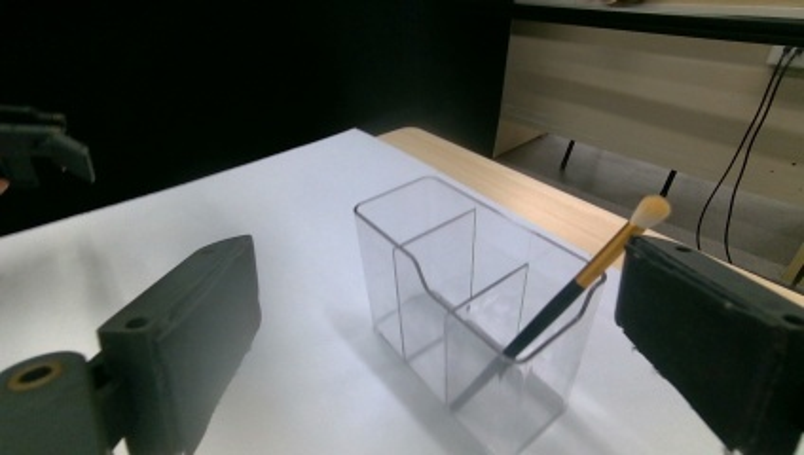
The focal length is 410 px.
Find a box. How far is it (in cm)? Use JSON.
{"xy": [467, 272], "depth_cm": 26.3}
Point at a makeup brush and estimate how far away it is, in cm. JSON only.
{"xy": [651, 213], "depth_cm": 16.4}
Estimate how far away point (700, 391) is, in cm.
7.0
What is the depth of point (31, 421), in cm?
4.6
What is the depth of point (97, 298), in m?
0.343
